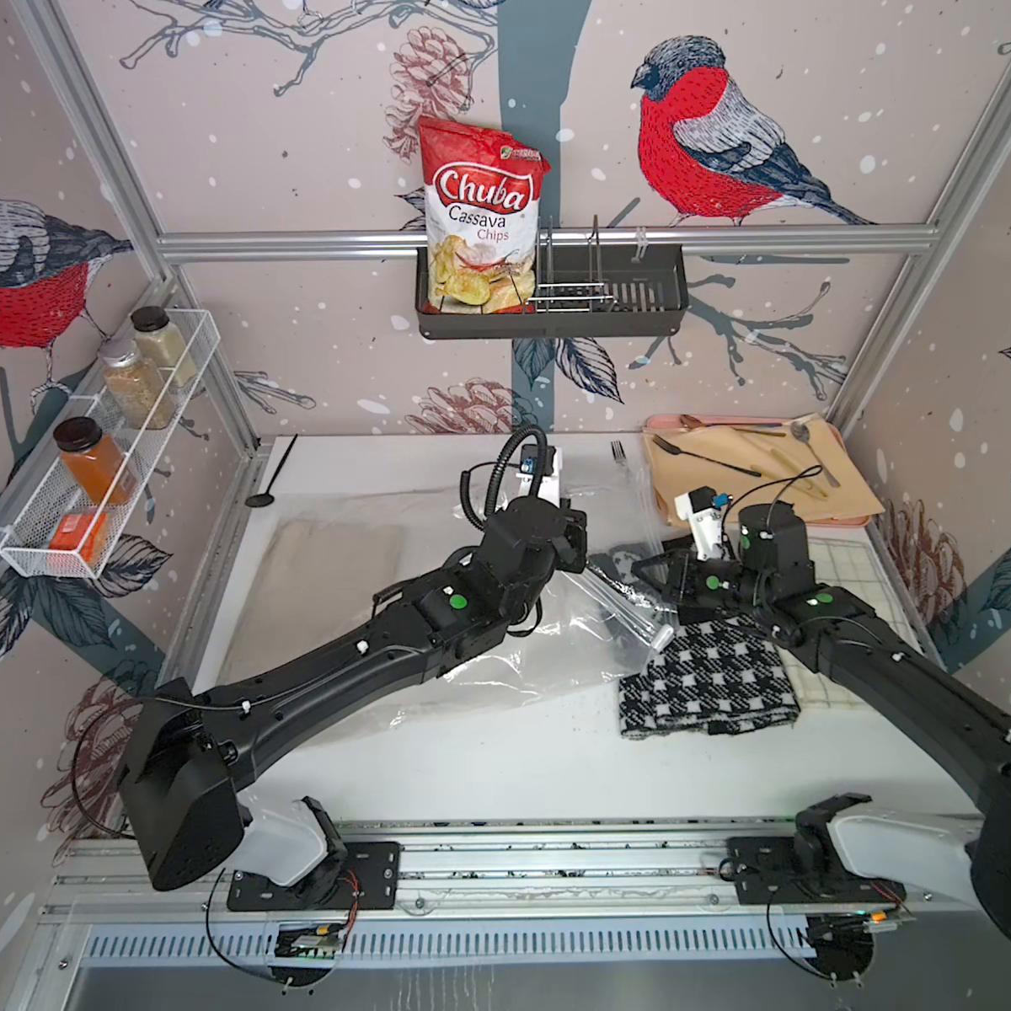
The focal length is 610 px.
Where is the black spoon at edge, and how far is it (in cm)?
(264, 500), 114.1 cm
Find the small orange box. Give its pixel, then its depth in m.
(77, 532), 0.685 m
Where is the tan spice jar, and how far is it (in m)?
(137, 386), 0.763 m
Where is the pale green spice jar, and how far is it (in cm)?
(161, 341), 82.0 cm
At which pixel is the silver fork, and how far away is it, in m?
(619, 453), 1.212 m
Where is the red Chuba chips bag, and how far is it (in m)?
(482, 184), 0.796 m
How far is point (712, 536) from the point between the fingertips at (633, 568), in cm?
11.7
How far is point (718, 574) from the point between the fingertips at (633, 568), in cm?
13.0
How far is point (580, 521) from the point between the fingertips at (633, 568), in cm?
20.6
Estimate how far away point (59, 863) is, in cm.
76.1
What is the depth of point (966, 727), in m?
0.465
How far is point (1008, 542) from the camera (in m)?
0.838
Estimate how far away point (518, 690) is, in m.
0.737
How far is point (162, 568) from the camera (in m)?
0.992
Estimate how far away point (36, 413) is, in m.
0.746
